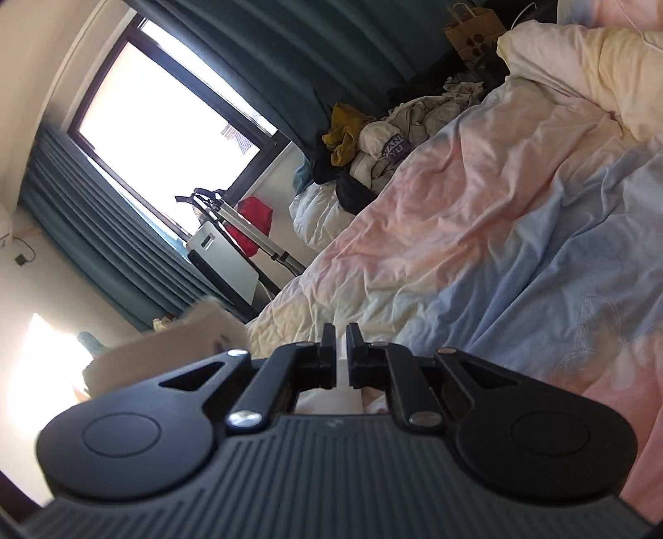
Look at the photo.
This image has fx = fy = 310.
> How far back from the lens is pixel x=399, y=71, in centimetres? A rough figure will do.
138 centimetres
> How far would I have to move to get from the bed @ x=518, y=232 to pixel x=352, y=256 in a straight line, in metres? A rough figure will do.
0.32 metres
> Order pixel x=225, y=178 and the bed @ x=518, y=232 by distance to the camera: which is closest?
the bed @ x=518, y=232
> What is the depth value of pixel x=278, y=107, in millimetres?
1366 millimetres
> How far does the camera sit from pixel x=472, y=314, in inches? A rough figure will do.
12 inches
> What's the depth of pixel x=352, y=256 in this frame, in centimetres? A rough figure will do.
58 centimetres
